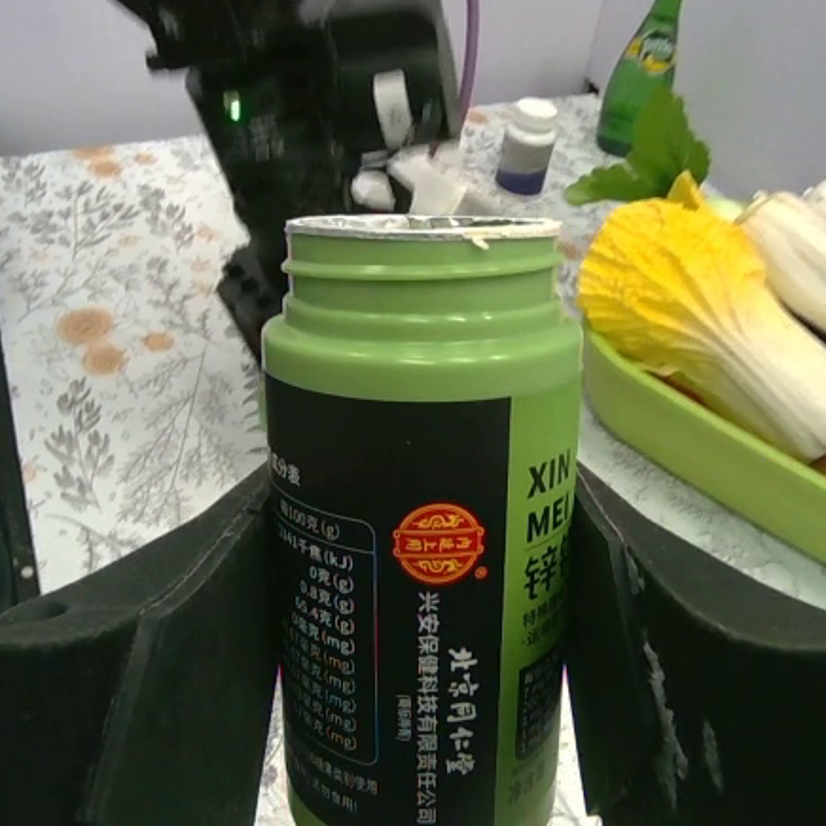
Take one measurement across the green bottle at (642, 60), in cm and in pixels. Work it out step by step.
Real span ≈ 5.5 cm
Edges: (625, 51), (672, 76)
Span in the image = sqrt((672 - 625)^2 + (76 - 51)^2) = 53 px
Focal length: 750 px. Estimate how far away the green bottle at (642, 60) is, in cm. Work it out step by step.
Depth = focal length * real span / span in the image = 750 * 5.5 / 53 = 77.8 cm
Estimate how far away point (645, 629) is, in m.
0.085
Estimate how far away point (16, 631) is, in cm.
6.3
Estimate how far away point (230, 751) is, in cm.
9.8
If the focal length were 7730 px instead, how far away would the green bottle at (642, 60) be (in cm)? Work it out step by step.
Depth = focal length * real span / span in the image = 7730 * 5.5 / 53 = 802.2 cm
